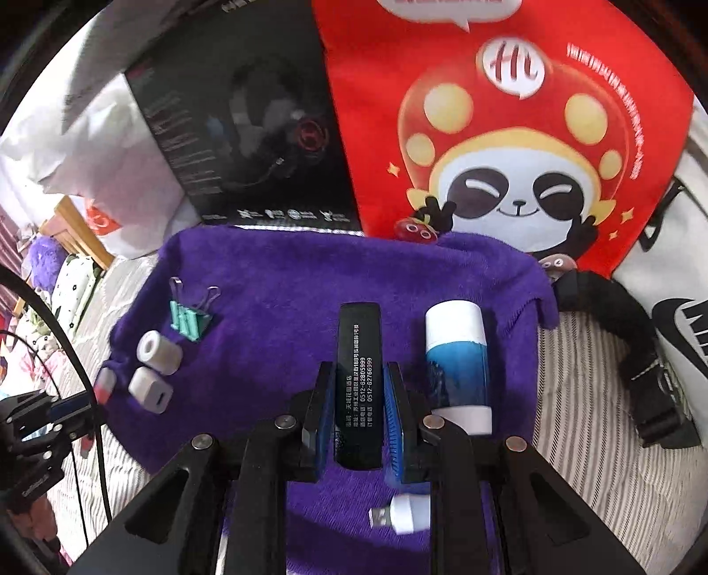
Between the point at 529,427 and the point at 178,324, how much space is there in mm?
271

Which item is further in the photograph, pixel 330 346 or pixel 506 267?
pixel 330 346

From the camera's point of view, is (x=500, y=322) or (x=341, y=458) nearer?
(x=341, y=458)

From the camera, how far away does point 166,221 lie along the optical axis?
269 millimetres

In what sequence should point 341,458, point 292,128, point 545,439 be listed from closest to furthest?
point 341,458
point 545,439
point 292,128

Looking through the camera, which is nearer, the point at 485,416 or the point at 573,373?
the point at 485,416

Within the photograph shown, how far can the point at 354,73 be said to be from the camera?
0.11 meters

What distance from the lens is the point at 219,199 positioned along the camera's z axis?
0.25 m

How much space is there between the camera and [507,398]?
130 millimetres

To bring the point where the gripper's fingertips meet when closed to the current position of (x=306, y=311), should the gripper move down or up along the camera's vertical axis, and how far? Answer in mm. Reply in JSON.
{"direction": "up", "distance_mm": 28}

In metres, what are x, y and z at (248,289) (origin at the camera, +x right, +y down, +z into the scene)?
(-0.096, -0.010, 0.221)

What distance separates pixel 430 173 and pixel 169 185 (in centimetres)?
28.8

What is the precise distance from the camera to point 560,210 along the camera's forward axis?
13.3cm

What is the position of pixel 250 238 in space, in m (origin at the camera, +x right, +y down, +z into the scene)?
(-0.093, -0.053, 0.214)

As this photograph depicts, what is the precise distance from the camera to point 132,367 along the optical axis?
7.22 inches

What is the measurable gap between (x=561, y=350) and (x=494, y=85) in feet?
0.58

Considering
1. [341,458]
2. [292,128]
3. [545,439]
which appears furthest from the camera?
[292,128]

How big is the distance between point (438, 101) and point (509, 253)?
0.10 m

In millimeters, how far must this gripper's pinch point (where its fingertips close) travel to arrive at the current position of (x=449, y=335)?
52

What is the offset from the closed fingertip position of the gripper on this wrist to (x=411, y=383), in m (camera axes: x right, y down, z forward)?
(0.031, 0.014, 0.031)

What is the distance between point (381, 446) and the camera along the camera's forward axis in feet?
0.34

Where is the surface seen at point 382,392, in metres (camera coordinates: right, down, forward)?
(0.010, 0.040, 0.113)

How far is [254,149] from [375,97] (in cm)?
11.7

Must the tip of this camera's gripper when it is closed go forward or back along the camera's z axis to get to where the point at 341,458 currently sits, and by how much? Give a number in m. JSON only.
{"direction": "back", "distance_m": 0.026}

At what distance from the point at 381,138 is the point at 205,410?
0.735 feet

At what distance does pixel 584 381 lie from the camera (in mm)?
141

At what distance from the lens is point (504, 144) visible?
0.12m
